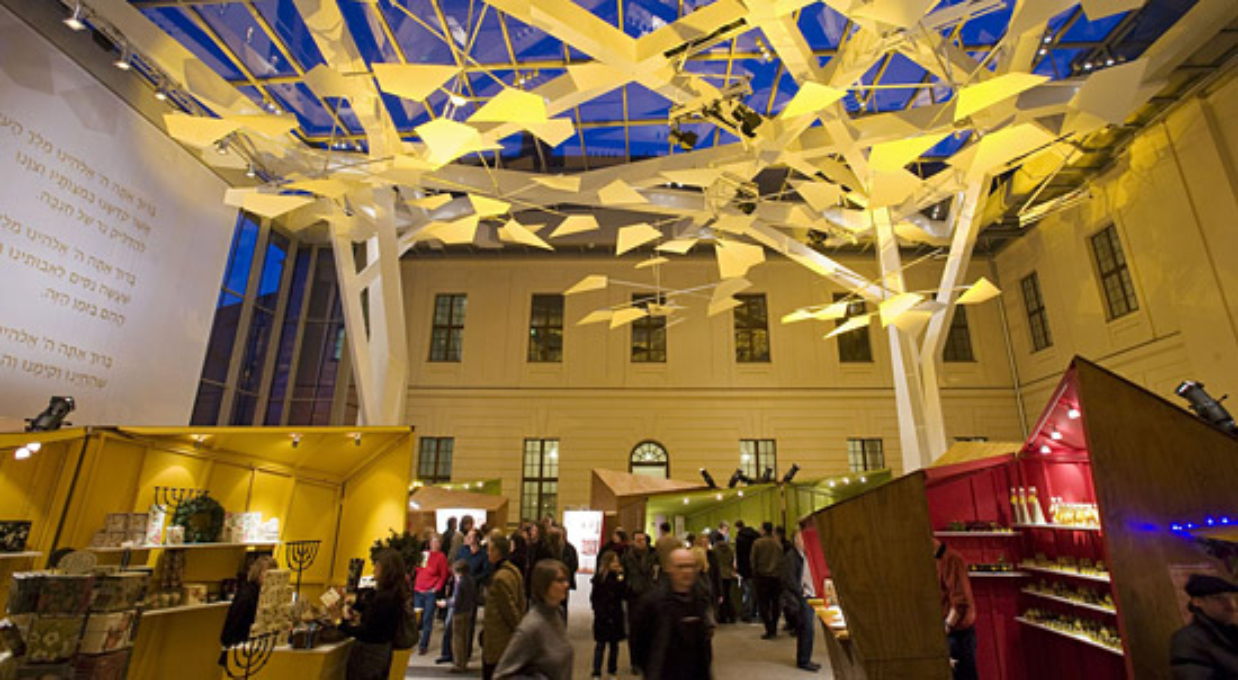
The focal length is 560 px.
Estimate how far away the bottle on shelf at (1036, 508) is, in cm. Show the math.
Edge pixels: (1033, 486), (1041, 525)
Physical span ≈ 35.9 cm
Span in pixels = √((1041 - 1033)² + (525 - 486)²) = 40 px
Distance = focal length · physical span / span in pixels = 560 · 35.9 / 40 = 502.6 cm
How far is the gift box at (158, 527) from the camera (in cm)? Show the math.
Edge pixels: (157, 504), (155, 546)
Physical span ≈ 32.6 cm
Span in pixels = √((157 - 155)² + (546 - 504)²) = 42 px
Distance = focal length · physical span / span in pixels = 560 · 32.6 / 42 = 434.7 cm
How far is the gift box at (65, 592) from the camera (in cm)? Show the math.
Edge pixels: (39, 595), (91, 595)
Physical span ≈ 24.7 cm
Span in pixels = 91 - 39 = 52 px
Distance = focal length · physical span / span in pixels = 560 · 24.7 / 52 = 266.0 cm
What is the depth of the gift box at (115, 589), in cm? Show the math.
Edge pixels: (91, 593), (147, 589)
Physical span ≈ 28.4 cm
Span in pixels = √((147 - 91)² + (593 - 589)²) = 56 px
Distance = focal length · physical span / span in pixels = 560 · 28.4 / 56 = 284.0 cm
